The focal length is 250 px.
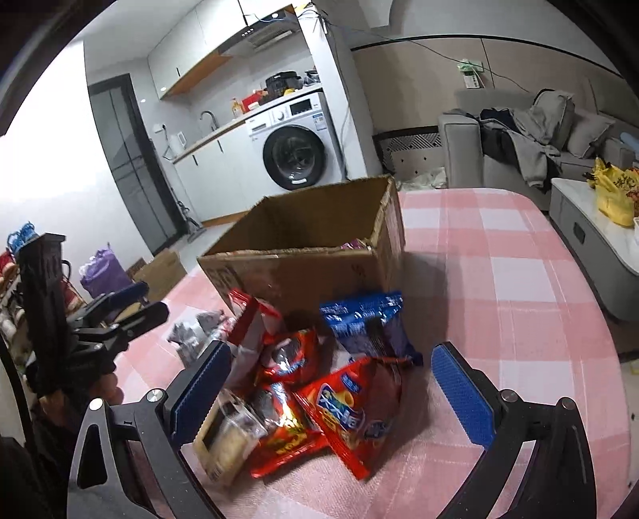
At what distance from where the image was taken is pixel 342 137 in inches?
70.38

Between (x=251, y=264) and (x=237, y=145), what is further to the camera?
(x=237, y=145)

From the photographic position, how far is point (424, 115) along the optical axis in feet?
6.278

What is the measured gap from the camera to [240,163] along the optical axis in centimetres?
228.3

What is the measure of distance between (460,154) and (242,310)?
5.166ft

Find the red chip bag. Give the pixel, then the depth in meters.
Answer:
(352, 411), 0.149 meters

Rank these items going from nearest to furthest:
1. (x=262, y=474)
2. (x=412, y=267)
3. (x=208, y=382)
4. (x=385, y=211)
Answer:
(x=208, y=382), (x=262, y=474), (x=385, y=211), (x=412, y=267)

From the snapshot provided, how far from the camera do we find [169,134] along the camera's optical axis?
7.762 feet

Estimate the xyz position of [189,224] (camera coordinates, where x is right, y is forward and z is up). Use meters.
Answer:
(-1.932, 2.933, 0.694)

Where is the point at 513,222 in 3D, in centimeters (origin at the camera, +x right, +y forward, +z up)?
(34.7, 36.0, 9.9)

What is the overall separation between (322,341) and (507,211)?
1.463 ft

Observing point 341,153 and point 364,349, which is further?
point 341,153

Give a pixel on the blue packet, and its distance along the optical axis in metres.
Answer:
[368, 327], 0.202 metres

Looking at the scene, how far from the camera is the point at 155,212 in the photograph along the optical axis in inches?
97.20

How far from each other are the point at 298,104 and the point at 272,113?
0.860 ft

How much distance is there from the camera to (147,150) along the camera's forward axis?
216.5cm

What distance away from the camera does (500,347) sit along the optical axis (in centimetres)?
20.3

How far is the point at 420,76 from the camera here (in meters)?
1.650

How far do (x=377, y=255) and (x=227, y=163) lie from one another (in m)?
2.727
